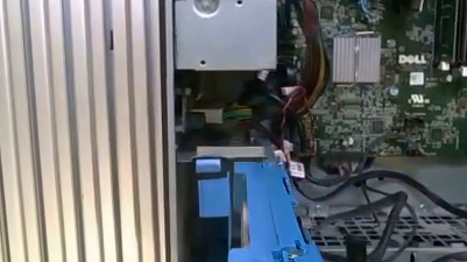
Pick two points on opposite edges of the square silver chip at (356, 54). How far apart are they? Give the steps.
True span ≈ 4.5 cm
Edges: (356, 35), (356, 83)
Apparent span = 83 − 35 = 48 px
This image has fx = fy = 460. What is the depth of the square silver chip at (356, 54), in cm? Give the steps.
Depth = focal length × true span / apparent span = 460 × 4.5 / 48 = 43.1 cm
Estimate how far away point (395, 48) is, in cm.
44.1
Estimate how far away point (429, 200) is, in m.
0.471
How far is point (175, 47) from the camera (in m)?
0.294
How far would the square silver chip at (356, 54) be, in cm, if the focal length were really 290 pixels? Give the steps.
Depth = focal length × true span / apparent span = 290 × 4.5 / 48 = 27.2 cm
